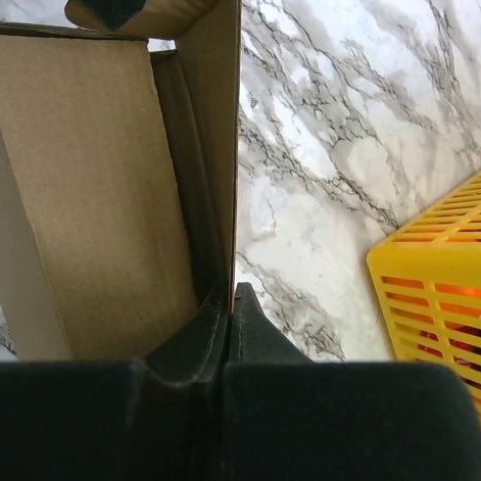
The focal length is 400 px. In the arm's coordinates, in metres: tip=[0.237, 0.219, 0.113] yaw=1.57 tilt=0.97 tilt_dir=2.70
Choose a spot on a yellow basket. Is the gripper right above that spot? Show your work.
Yellow basket: at (474, 281)
Spot straight below the gripper: (149, 269)
Error right in the picture ≈ 0.159 m
Error up in the picture ≈ -0.009 m
Picture right, in the arm's axes = (cos(yaw), sin(yaw)) = (cos(1.57), sin(1.57)) = (0.001, 1.000)
Picture up, in the arm's axes = (-sin(yaw), cos(yaw)) = (-1.000, 0.001)
Move = error right × picture right + error up × picture up = 0.159 × (0.001, 1.000) + (-0.009) × (-1.000, 0.001) = (0.009, 0.159) m
Target = tip + move = (0.237, 0.219) + (0.009, 0.159) = (0.246, 0.378) m
Distance to move = √(0.009² + 0.159²) = 0.159 m
Lined up (within 0.02 m)? 0.159 ≥ 0.02, so no
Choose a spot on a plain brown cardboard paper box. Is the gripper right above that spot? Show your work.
Plain brown cardboard paper box: at (106, 253)
Spot straight below the gripper: (149, 269)
Error right in the picture ≈ -0.047 m
Error up in the picture ≈ 0.017 m
Picture right, in the arm's axes = (cos(yaw), sin(yaw)) = (cos(1.57), sin(1.57)) = (0.001, 1.000)
Picture up, in the arm's axes = (-sin(yaw), cos(yaw)) = (-1.000, 0.001)
Move = error right × picture right + error up × picture up = -0.047 × (0.001, 1.000) + 0.017 × (-1.000, 0.001) = (-0.017, -0.047) m
Target = tip + move = (0.237, 0.219) + (-0.017, -0.047) = (0.220, 0.172) m
Distance to move = √((-0.017)² + (-0.047)²) = 0.050 m
Lined up (within 0.02 m)? 0.050 ≥ 0.02, so no
